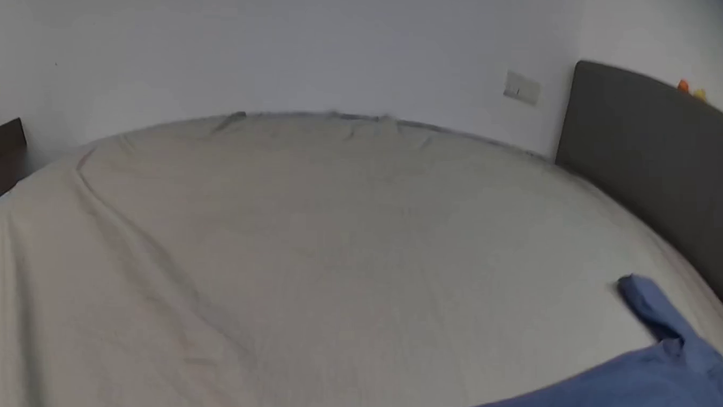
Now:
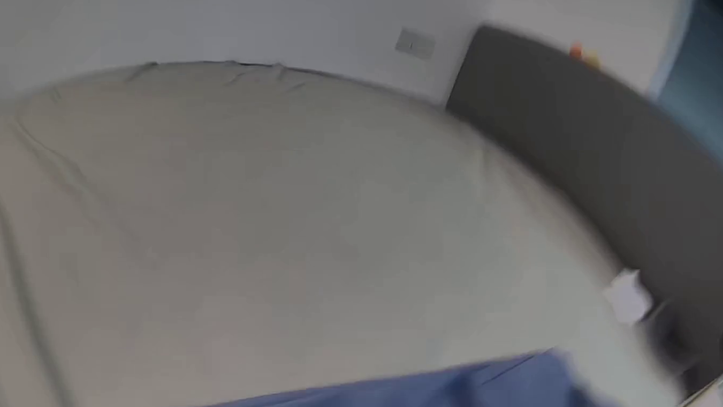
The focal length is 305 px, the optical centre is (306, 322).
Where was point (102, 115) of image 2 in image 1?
[187, 163]
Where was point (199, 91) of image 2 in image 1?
[309, 140]
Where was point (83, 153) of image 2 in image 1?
[163, 217]
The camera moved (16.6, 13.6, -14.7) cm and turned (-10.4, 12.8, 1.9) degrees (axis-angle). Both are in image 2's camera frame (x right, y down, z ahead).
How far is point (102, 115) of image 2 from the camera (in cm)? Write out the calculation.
Same point in image 1: (187, 163)
Lens distortion: too large to triangulate
Estimated depth ~ 52.5 cm
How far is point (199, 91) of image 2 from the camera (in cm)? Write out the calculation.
Same point in image 1: (309, 140)
Lens distortion: too large to triangulate
Estimated depth ~ 65.8 cm
